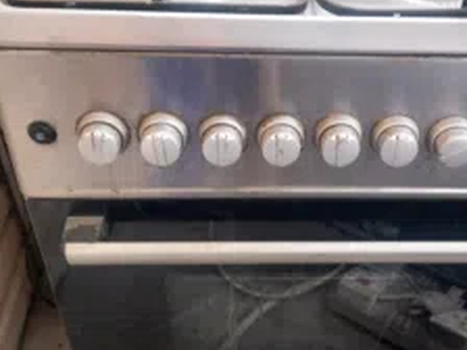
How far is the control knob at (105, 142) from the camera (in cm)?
58.9
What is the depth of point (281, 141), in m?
0.585
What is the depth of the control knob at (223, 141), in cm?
59.6
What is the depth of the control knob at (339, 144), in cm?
60.3
